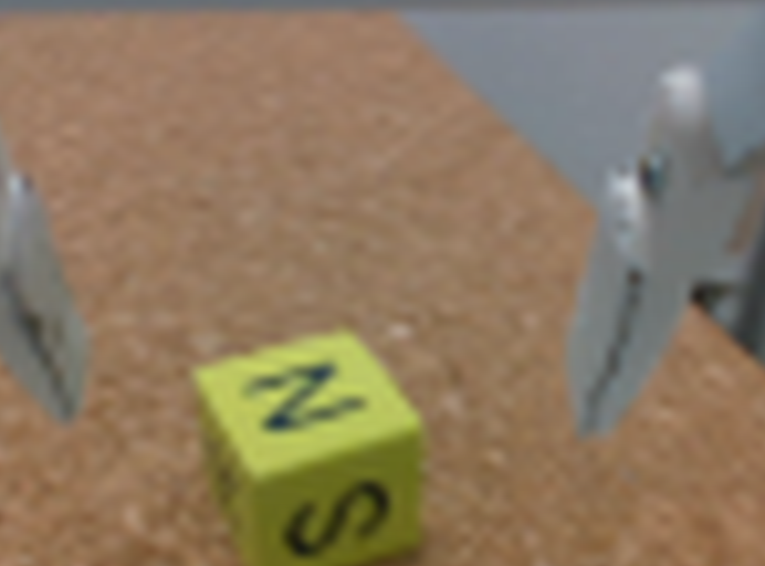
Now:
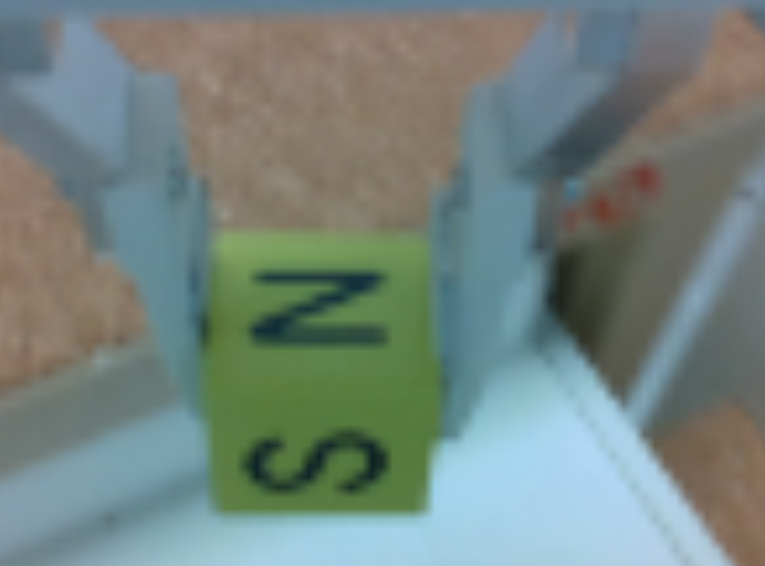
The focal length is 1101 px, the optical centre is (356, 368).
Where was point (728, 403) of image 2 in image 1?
out of view
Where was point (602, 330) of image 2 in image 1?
out of view
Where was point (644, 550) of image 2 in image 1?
out of view
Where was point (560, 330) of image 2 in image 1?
out of view
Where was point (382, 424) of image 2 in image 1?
moved
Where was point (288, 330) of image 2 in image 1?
moved
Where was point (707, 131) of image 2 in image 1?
out of view
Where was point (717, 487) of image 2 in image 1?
out of view
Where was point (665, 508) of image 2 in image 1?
out of view
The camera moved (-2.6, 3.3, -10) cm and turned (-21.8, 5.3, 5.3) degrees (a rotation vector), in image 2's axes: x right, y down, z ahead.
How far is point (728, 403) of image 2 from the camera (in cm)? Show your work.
Match in image 1: out of view, so can't triangulate
Depth ≈ 53.0 cm
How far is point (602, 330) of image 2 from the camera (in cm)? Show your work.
Match in image 1: out of view, so can't triangulate
Depth ≈ 41.9 cm
